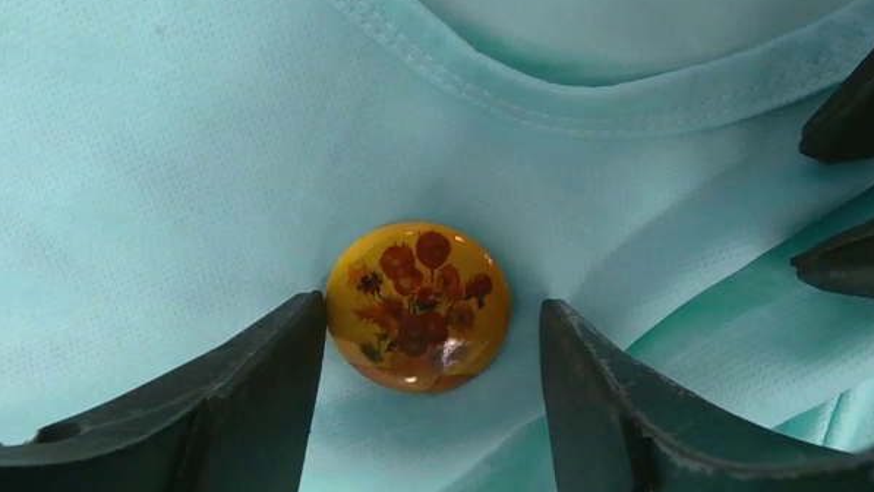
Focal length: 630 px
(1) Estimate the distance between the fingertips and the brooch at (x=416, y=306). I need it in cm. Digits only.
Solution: 0.5
